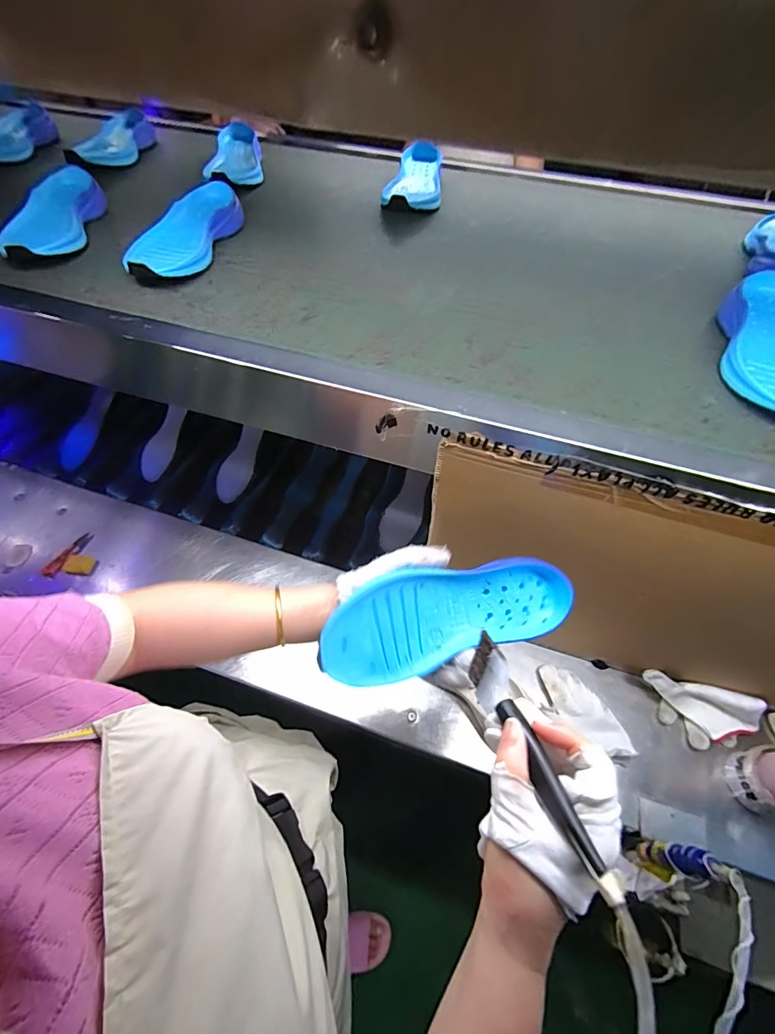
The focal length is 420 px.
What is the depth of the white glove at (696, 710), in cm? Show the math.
Edges: (641, 676), (767, 710)
Actual size ≈ 19.8 cm
Size in the image = √((767 − 641)² + (710 − 676)²) = 131 px
Depth = focal length × actual size / size in the image = 420 × 19.8 / 131 = 63.5 cm
